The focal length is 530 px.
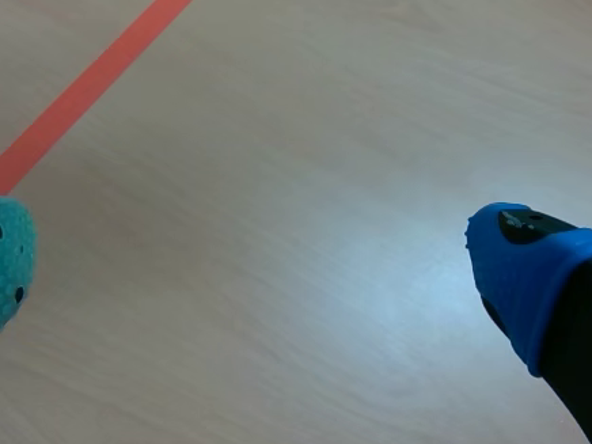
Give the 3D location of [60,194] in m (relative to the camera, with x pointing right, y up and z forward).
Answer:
(-0.133, 0.015, 0.300)

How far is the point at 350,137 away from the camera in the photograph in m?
0.338

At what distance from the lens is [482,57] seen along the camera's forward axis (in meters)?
0.378

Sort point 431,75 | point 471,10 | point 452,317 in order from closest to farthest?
point 452,317, point 431,75, point 471,10

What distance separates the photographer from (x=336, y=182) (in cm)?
32.4

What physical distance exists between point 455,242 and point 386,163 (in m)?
0.064

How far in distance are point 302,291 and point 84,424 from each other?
126 millimetres

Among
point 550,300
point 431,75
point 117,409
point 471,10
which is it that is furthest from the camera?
point 471,10

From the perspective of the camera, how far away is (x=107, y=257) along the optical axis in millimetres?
290

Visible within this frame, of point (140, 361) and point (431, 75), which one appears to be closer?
point (140, 361)

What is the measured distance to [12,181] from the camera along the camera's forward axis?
300 mm

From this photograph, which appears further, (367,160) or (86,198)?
(367,160)

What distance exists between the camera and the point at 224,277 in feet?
0.961

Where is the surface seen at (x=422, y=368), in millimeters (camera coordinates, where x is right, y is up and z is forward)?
(68, -79, 286)

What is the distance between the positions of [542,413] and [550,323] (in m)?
0.228

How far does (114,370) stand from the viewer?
0.879ft

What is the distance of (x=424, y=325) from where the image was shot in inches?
11.62

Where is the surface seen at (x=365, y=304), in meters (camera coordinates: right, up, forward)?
(0.039, -0.046, 0.296)

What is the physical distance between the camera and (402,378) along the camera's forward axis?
0.283 meters

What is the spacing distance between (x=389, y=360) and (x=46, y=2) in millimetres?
319

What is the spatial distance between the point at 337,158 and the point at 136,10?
0.569 feet

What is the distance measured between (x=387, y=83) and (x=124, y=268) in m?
0.208

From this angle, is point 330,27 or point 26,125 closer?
point 26,125
